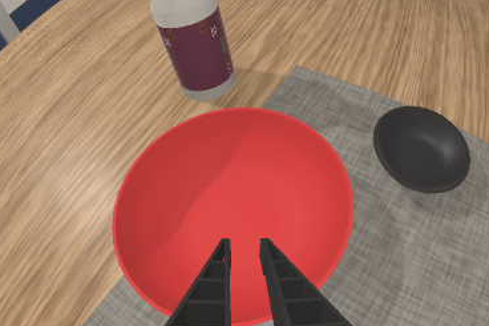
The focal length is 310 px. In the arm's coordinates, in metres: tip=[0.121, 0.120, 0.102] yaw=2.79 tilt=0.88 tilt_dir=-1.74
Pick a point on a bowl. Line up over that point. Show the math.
Bowl: at (236, 198)
Where the gripper would land if lowered vertically: (263, 292)
Error right in the picture ≈ -0.021 m
Error up in the picture ≈ 0.084 m
Picture right, in the arm's axes = (cos(yaw), sin(yaw)) = (cos(2.79), sin(2.79)) = (-0.939, 0.344)
Picture up, in the arm's axes = (-sin(yaw), cos(yaw)) = (-0.344, -0.939)
Move = error right · picture right + error up · picture up = -0.021 · (-0.939, 0.344) + 0.084 · (-0.344, -0.939) = (-0.009, -0.086) m
Target = tip + move = (0.121, 0.120) + (-0.009, -0.086) = (0.112, 0.034) m
Length of the move = √((-0.009)² + (-0.086)²) = 0.086 m
Already lined up (within 0.02 m)? 0.086 ≥ 0.02, so no
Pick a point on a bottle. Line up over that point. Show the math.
Bottle: at (191, 27)
Where the gripper would land if lowered vertically: (263, 292)
Error right in the picture ≈ -0.044 m
Error up in the picture ≈ 0.217 m
Picture right, in the arm's axes = (cos(yaw), sin(yaw)) = (cos(2.79), sin(2.79)) = (-0.939, 0.344)
Picture up, in the arm's axes = (-sin(yaw), cos(yaw)) = (-0.344, -0.939)
Move = error right · picture right + error up · picture up = -0.044 · (-0.939, 0.344) + 0.217 · (-0.344, -0.939) = (-0.033, -0.219) m
Target = tip + move = (0.121, 0.120) + (-0.033, -0.219) = (0.088, -0.099) m
Length of the move = √((-0.033)² + (-0.219)²) = 0.221 m
Already lined up (within 0.02 m)? 0.221 ≥ 0.02, so no
